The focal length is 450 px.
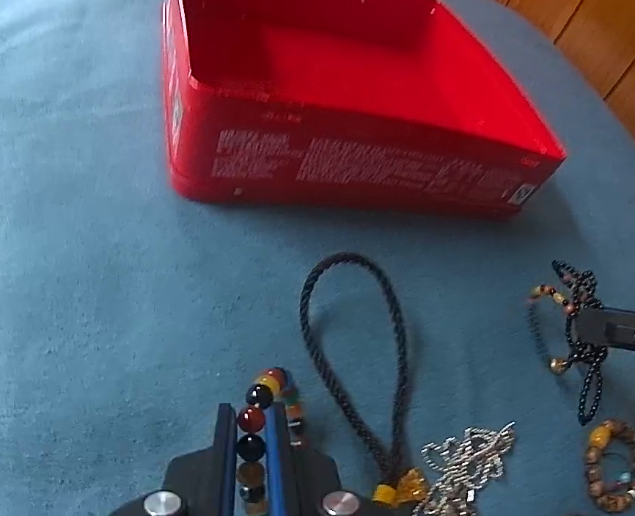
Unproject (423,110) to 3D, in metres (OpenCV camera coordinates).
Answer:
(0.091, -0.124, 0.360)

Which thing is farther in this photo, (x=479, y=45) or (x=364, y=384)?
(x=479, y=45)

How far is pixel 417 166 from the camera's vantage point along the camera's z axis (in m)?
0.241

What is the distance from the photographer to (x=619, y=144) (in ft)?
1.868

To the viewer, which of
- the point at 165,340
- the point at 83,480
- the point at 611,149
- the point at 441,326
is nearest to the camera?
the point at 83,480

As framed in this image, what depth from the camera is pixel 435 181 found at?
25.5cm

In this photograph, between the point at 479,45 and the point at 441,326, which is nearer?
the point at 441,326

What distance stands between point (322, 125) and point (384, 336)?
0.344 ft

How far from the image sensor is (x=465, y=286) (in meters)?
0.259

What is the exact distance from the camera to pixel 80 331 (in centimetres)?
16.6

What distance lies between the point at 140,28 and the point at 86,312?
0.818 ft

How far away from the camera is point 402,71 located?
15.41 inches

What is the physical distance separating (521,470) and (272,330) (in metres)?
0.154

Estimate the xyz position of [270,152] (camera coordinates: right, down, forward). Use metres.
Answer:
(-0.021, -0.050, 0.208)

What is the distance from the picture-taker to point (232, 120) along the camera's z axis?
0.612 ft

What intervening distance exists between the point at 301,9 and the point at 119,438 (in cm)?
37.1

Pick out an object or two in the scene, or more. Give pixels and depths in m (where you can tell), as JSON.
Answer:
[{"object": "colorful bead bracelet", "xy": [256, 445]}, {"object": "red box", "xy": [320, 173], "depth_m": 0.228}]

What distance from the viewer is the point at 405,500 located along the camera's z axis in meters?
0.175
